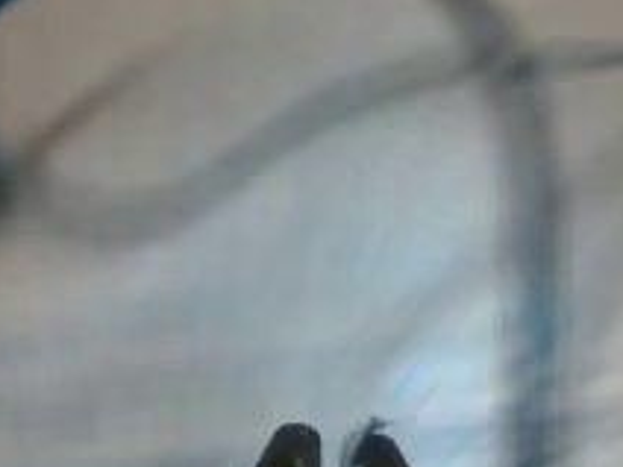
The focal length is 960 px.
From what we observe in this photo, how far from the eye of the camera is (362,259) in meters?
0.269

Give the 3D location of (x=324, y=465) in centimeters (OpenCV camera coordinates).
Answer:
(0.4, 6.0, 25.5)

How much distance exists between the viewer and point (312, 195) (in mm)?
273

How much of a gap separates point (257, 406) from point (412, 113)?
0.096m

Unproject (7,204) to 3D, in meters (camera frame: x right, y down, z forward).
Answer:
(-0.083, -0.009, 0.266)

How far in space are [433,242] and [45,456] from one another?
117mm

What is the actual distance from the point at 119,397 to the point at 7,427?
28mm

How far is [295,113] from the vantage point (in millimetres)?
279

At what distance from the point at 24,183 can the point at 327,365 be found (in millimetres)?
97

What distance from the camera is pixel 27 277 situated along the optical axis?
0.857 feet

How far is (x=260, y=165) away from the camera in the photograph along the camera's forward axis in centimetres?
27.4

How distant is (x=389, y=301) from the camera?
267 mm

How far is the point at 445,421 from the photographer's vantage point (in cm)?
26.0

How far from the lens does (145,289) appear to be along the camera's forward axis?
0.263 meters

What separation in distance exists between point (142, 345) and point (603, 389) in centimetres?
12.6

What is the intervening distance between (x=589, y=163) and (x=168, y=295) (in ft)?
0.421

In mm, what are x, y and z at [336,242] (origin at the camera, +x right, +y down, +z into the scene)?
(7, 2, 270)

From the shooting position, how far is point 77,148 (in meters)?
0.271
